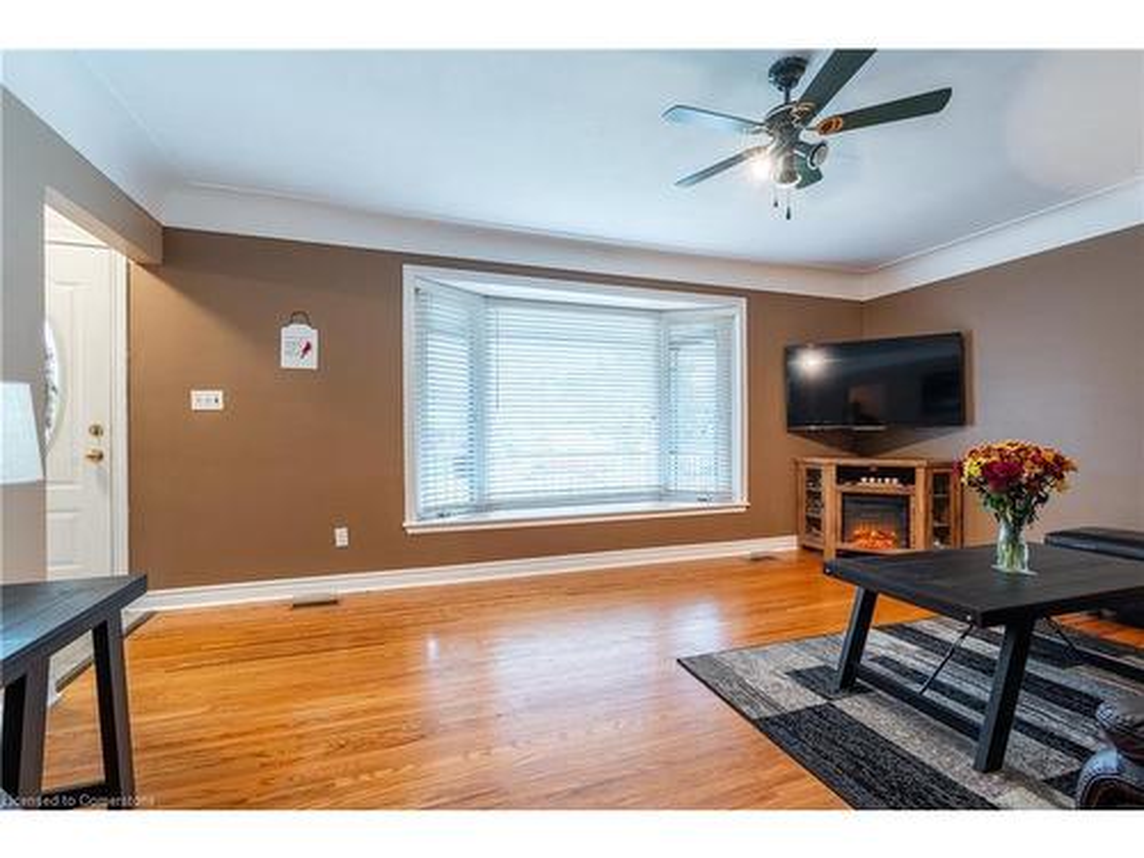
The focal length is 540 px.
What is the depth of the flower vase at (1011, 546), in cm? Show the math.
Edges: (1012, 520), (1012, 573)
Physical size ≈ 20.5 cm
Size in pixels = 573 − 520 = 53 px
Distance from the camera = focal length × physical size / size in pixels = 540 × 20.5 / 53 = 208.9 cm
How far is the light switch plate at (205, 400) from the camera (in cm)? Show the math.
Edges: (189, 400), (224, 400)
Physical size ≈ 21.2 cm
Size in pixels = 224 − 189 = 35 px
Distance from the camera = focal length × physical size / size in pixels = 540 × 21.2 / 35 = 327.1 cm
